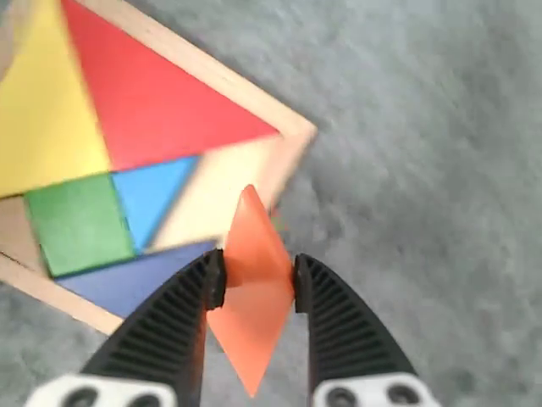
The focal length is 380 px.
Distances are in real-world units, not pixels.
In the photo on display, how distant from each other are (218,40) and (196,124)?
38 millimetres

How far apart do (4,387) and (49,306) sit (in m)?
0.04

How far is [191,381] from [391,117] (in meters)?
0.13

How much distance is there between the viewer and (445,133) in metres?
0.17

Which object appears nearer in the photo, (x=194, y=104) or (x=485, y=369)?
(x=194, y=104)

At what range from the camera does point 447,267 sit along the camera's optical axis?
0.18m

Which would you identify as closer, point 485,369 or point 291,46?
point 291,46

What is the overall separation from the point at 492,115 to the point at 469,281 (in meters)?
0.08

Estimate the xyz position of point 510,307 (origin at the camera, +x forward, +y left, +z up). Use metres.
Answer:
(0.184, -0.111, -0.050)

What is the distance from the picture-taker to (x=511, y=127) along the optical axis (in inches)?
6.84

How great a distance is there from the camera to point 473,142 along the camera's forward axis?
0.17 meters

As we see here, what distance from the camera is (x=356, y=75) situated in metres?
0.17

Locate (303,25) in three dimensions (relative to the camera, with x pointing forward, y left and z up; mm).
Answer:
(162, -10, 75)

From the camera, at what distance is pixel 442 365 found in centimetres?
18.4

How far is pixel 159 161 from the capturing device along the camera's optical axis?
0.16m

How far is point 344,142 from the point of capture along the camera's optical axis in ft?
0.56
